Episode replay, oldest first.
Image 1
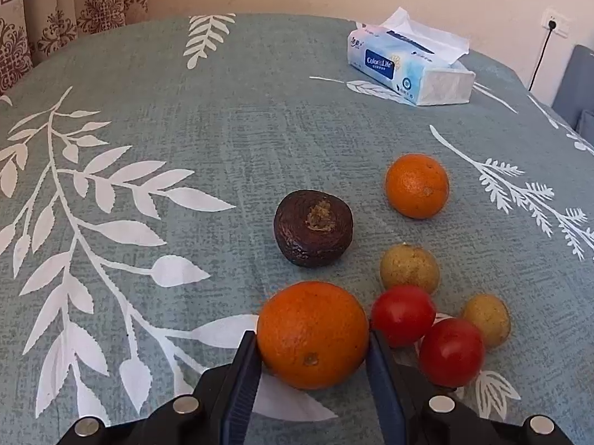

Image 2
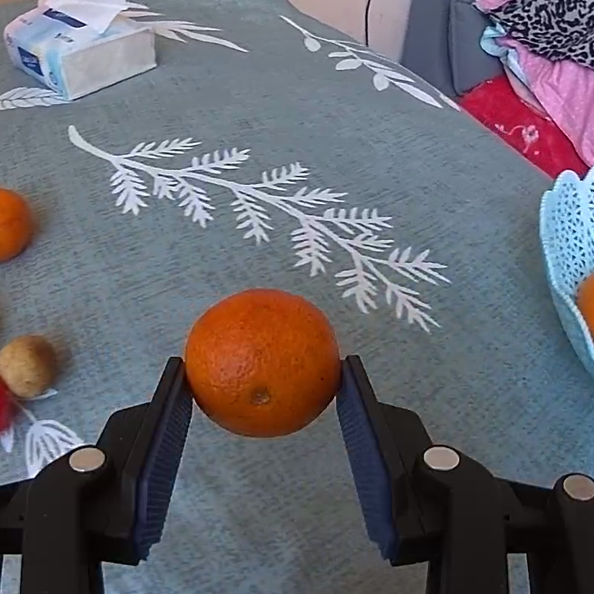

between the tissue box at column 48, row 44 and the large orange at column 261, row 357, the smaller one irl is the large orange.
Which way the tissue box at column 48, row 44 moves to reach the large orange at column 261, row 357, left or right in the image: right.
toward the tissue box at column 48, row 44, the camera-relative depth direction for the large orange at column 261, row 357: farther
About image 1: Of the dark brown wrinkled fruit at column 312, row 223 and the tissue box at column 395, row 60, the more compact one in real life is the dark brown wrinkled fruit.
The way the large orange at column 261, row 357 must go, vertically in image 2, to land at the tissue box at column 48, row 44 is up.
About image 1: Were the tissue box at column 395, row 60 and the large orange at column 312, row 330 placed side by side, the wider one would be the tissue box.
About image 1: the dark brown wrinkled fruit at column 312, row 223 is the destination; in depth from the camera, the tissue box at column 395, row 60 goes closer
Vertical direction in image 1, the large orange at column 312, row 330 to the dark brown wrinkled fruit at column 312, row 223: up.
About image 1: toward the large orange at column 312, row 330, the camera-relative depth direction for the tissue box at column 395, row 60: closer
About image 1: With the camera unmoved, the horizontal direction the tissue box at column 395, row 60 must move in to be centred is left.
